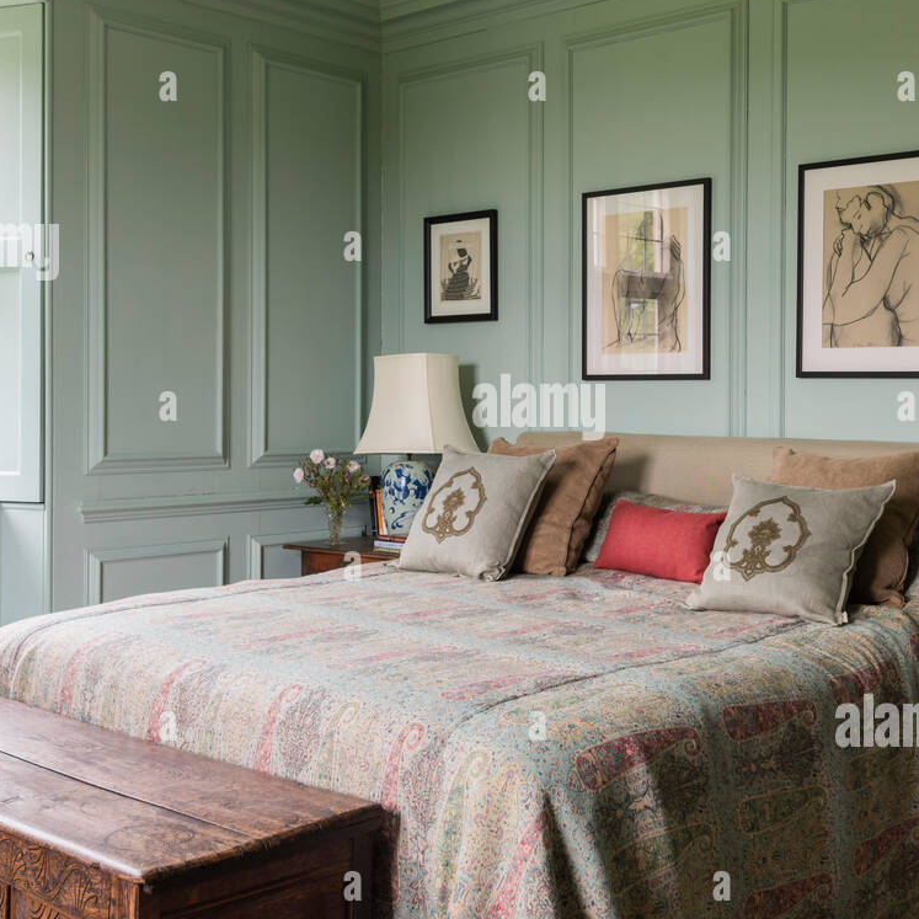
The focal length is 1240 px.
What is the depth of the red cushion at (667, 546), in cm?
353.7
